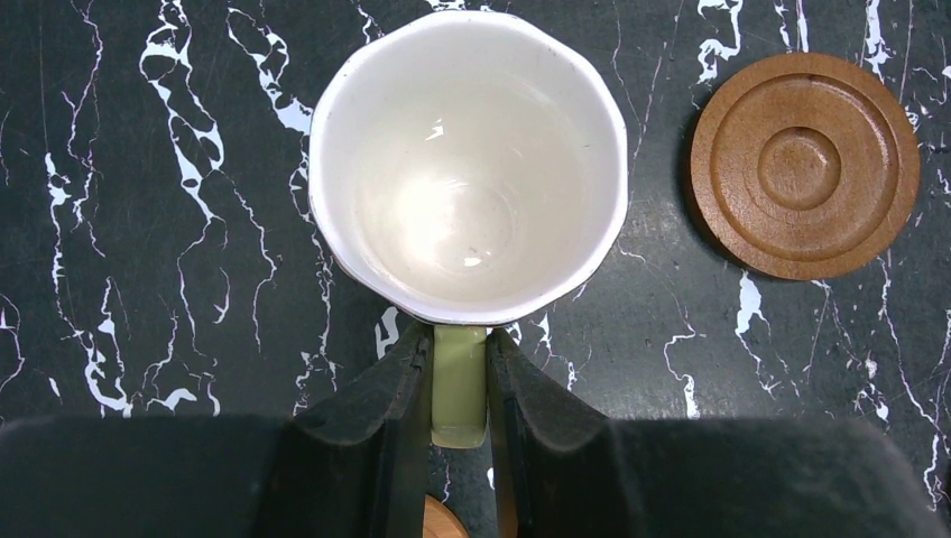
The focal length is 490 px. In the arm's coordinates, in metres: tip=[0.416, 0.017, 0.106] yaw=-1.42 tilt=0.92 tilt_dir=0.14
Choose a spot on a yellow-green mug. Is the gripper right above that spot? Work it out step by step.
Yellow-green mug: pixel (470, 137)
Going straight down, the gripper lands at: (459, 331)
Gap right in the picture ≈ 0.004 m
Gap up in the picture ≈ 0.058 m
Picture right, in the arm's axes = (cos(yaw), sin(yaw)) = (cos(-1.42), sin(-1.42)) = (0.150, -0.989)
Picture up, in the arm's axes = (-sin(yaw), cos(yaw)) = (0.989, 0.150)
Move = gap right × picture right + gap up × picture up = 0.004 × (0.150, -0.989) + 0.058 × (0.989, 0.150) = (0.058, 0.005) m
New position = tip + move = (0.416, 0.017) + (0.058, 0.005) = (0.474, 0.022) m
Distance to move = √(0.058² + 0.005²) = 0.058 m
Lined up (within 0.02 m)? 0.058 ≥ 0.02, so no
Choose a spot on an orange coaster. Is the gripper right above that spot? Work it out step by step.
Orange coaster: pixel (803, 154)
Going straight down, the gripper lands at: (459, 331)
Gap right in the picture ≈ 0.169 m
Gap up in the picture ≈ 0.081 m
Picture right, in the arm's axes = (cos(yaw), sin(yaw)) = (cos(-1.42), sin(-1.42)) = (0.150, -0.989)
Picture up, in the arm's axes = (-sin(yaw), cos(yaw)) = (0.989, 0.150)
Move = gap right × picture right + gap up × picture up = 0.169 × (0.150, -0.989) + 0.081 × (0.989, 0.150) = (0.105, -0.155) m
New position = tip + move = (0.416, 0.017) + (0.105, -0.155) = (0.521, -0.138) m
Distance to move = √(0.105² + (-0.155)²) = 0.187 m
Lined up (within 0.02 m)? 0.187 ≥ 0.02, so no
